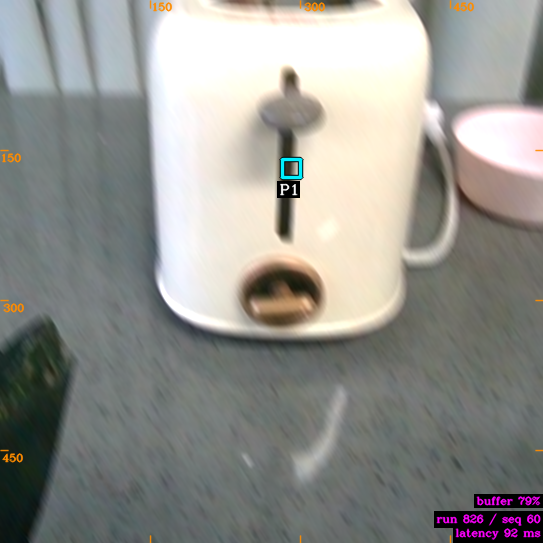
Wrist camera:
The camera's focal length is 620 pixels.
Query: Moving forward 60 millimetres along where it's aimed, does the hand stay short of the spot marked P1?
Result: yes
